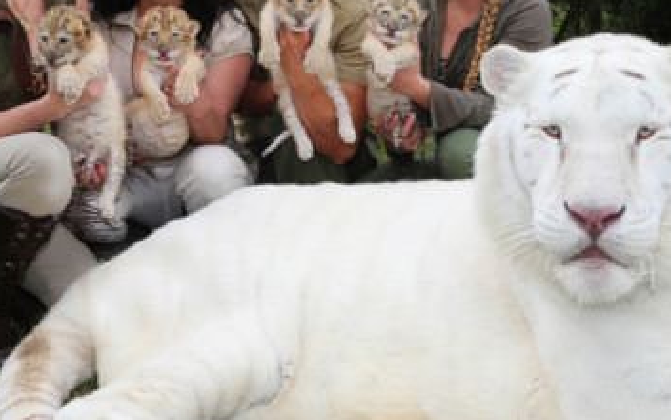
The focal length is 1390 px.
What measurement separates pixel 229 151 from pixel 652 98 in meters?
2.10

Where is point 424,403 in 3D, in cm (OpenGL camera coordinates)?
(24, -52, -374)

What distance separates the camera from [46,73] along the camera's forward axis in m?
4.68

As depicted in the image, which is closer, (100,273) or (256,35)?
(100,273)

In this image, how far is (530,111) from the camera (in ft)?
11.3

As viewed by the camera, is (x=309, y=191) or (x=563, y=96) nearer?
(x=563, y=96)

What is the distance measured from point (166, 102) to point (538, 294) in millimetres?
1885

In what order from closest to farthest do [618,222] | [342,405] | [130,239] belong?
[618,222] < [342,405] < [130,239]

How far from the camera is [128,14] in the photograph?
522 centimetres

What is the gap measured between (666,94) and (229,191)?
6.59 ft

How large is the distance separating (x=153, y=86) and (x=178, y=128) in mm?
204

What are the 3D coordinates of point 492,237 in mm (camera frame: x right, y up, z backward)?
(412, -73, -3643)

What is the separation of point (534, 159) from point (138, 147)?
2.11 meters

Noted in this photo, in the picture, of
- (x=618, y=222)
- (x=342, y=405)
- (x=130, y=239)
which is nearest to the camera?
(x=618, y=222)

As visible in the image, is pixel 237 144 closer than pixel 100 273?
No

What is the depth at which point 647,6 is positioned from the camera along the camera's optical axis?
30.8 ft

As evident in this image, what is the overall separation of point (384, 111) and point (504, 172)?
1655 millimetres

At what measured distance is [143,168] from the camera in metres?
5.20

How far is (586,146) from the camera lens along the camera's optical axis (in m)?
3.27

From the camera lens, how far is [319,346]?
391 centimetres

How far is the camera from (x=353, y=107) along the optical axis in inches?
210

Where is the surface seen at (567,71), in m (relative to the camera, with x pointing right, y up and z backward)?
(0.58, 0.34, -3.44)

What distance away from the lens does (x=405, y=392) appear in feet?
12.4
